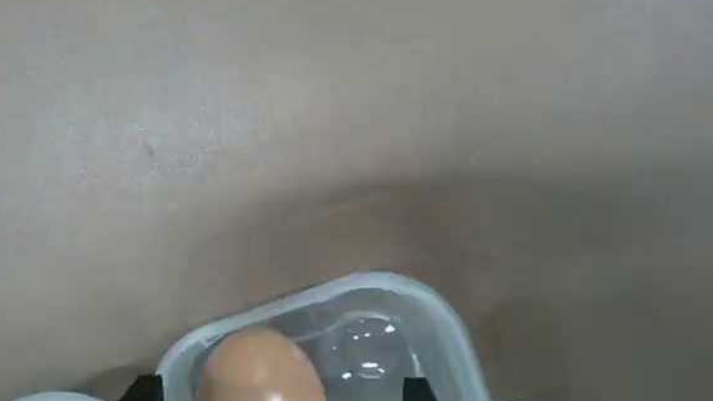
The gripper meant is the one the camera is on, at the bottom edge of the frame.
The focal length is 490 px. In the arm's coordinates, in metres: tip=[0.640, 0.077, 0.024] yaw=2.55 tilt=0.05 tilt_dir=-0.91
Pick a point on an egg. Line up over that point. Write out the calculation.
Egg: pixel (260, 390)
Where the gripper would land: (285, 391)
Offset right in the image ≈ -0.006 m
Offset up in the image ≈ 0.006 m
Image right, in the arm's axes = (cos(yaw), sin(yaw)) = (cos(2.55), sin(2.55)) = (-0.830, 0.558)
Image up, in the arm's axes = (-sin(yaw), cos(yaw)) = (-0.558, -0.830)
Move = offset right × image right + offset up × image up = -0.006 × (-0.830, 0.558) + 0.006 × (-0.558, -0.830) = (0.002, -0.008) m
Goal = tip + move = (0.640, 0.077) + (0.002, -0.008) = (0.642, 0.069) m
Length of the move = √(0.002² + (-0.008)²) = 0.008 m
Lined up already (within 0.02 m)? 0.008 < 0.02, so yes
